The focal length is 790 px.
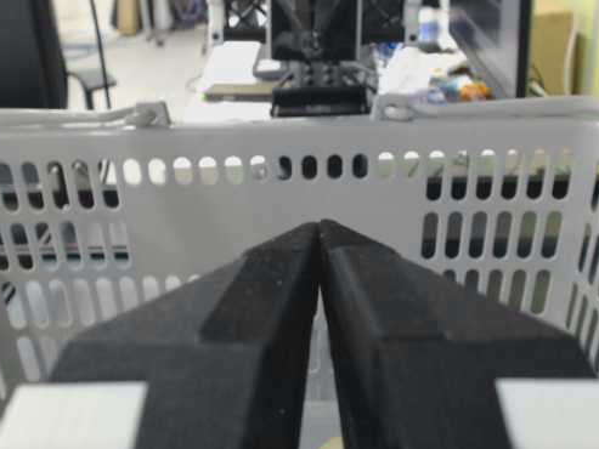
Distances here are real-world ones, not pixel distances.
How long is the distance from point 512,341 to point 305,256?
0.161 feet

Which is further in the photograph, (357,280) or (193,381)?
(357,280)

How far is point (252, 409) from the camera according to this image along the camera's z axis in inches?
3.17

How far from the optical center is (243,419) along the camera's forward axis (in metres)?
0.079

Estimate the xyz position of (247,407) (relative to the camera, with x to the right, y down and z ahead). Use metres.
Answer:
(-0.005, 0.018, 0.080)

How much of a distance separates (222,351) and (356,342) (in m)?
0.024

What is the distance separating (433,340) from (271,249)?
0.161ft

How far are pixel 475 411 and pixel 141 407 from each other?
33mm

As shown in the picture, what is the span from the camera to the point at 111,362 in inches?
3.26

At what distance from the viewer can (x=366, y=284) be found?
4.27 inches

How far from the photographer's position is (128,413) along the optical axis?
0.079 meters

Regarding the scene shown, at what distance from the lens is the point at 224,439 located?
0.258 feet

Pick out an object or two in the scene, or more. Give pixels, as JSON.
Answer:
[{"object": "basket wall", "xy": [506, 192]}]

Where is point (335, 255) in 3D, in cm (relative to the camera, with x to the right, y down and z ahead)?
(0.6, 0.5, 12.6)

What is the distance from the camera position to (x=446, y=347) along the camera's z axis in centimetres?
8.4

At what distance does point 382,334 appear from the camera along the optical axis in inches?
3.50

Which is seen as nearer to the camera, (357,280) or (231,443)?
(231,443)
